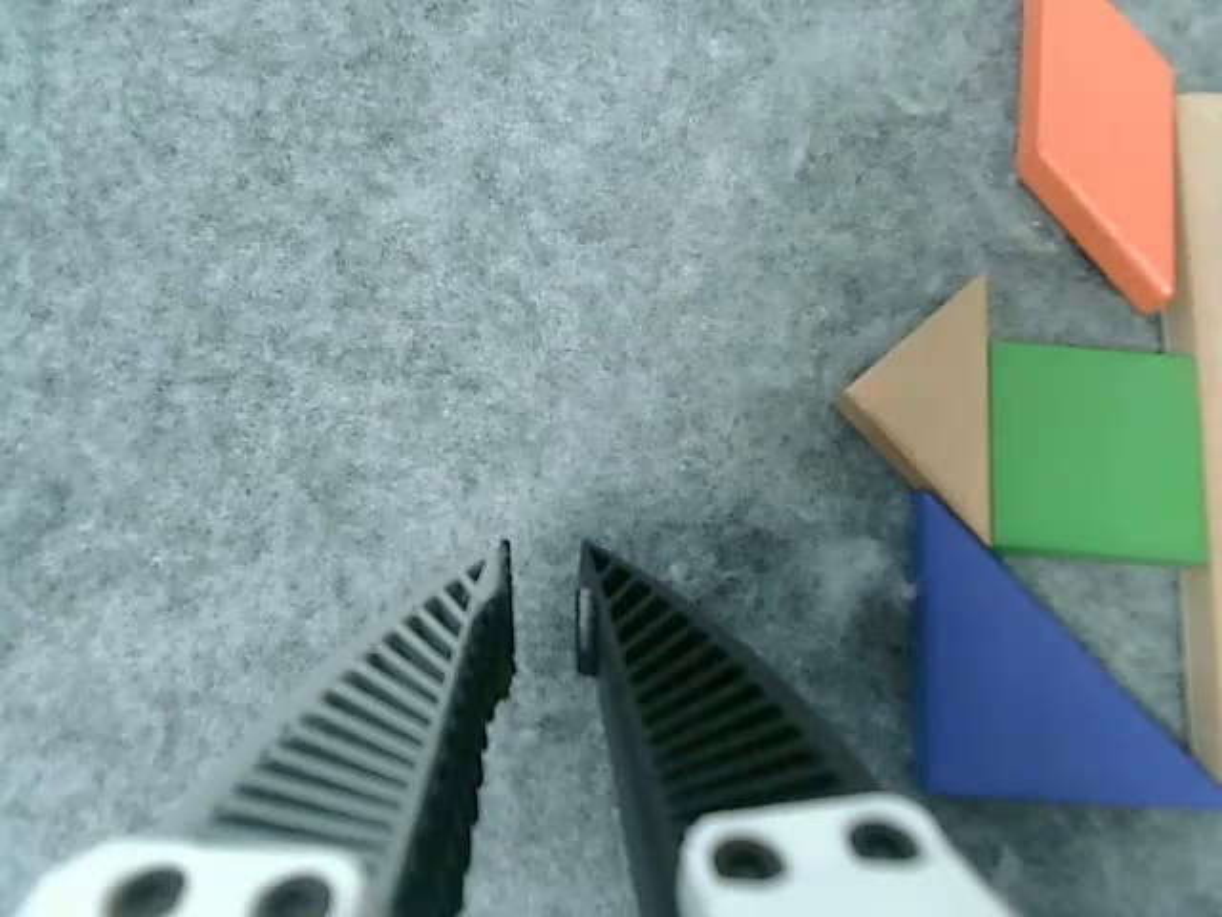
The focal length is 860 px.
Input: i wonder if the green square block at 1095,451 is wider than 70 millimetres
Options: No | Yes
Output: No
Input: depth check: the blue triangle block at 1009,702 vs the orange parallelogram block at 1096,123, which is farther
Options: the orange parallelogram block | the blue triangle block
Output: the orange parallelogram block
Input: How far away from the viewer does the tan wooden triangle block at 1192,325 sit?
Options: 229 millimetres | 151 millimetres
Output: 151 millimetres
